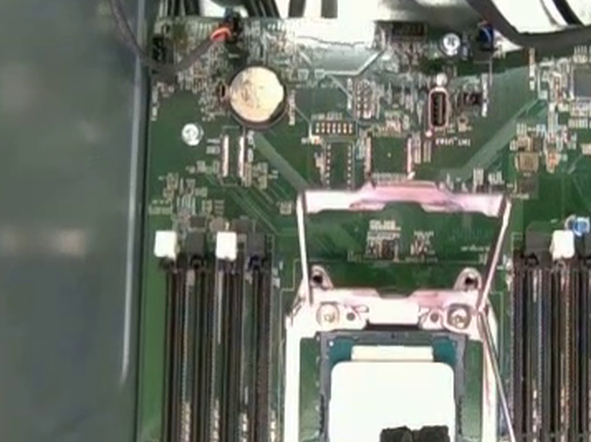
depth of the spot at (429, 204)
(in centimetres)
23.4 centimeters
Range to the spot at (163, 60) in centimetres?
24.1 centimeters
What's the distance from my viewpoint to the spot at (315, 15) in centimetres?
25.8 centimeters
